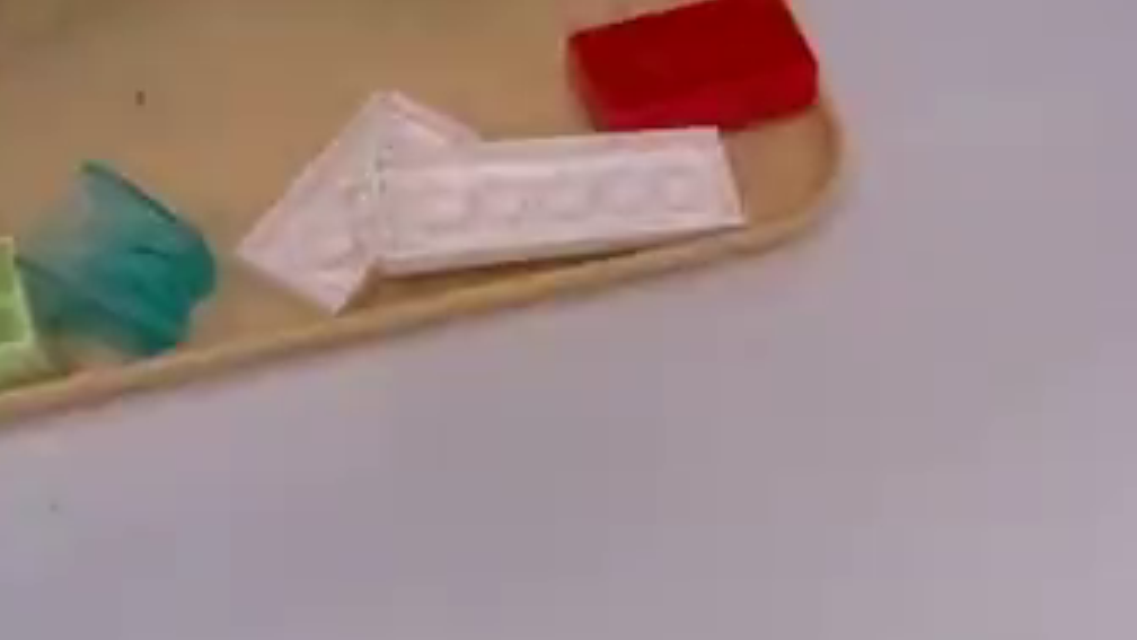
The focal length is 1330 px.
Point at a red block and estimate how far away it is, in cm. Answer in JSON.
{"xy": [722, 62], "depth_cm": 37.3}
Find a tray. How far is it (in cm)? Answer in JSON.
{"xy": [194, 45], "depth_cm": 38.3}
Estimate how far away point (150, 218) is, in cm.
33.1
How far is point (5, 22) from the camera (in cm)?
37.9
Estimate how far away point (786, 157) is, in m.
0.385
